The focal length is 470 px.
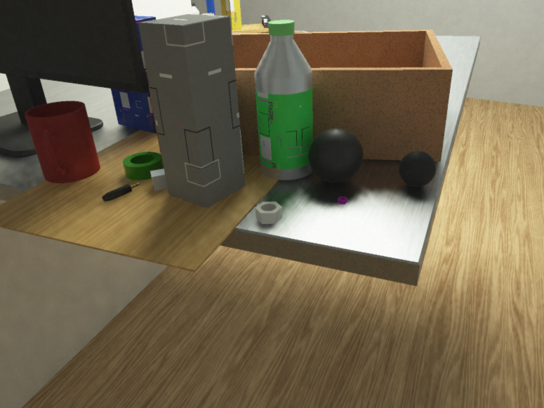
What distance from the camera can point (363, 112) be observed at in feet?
2.01

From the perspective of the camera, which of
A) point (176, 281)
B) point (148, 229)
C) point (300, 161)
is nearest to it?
point (148, 229)

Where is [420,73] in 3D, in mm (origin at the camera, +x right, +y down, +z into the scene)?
(181, -159, 575)

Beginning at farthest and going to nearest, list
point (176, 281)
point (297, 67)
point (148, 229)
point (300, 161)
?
point (176, 281), point (300, 161), point (297, 67), point (148, 229)

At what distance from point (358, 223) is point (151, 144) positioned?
38.3cm

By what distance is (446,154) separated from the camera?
647 mm

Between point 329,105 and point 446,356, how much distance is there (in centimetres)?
104.9

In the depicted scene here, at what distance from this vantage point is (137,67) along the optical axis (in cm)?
61.2

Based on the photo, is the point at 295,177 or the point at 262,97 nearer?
the point at 262,97

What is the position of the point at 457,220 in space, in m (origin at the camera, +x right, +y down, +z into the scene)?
(0.803, 0.073, 2.038)

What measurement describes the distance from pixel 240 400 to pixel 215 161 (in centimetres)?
94.8

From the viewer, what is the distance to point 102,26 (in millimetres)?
613

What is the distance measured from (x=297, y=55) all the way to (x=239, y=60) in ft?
1.28

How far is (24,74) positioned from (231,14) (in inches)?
75.38

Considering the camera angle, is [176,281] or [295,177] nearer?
[295,177]

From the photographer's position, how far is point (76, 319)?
1441 mm

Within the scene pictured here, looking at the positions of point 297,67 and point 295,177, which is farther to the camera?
point 295,177

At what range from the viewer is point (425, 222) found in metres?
0.49

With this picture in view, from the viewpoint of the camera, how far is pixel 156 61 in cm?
49.0

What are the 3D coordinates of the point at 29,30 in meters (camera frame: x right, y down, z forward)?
(-0.359, -0.256, 0.698)

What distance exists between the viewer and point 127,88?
639 mm

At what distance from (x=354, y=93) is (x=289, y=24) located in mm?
128

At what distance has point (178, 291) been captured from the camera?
1.71 metres
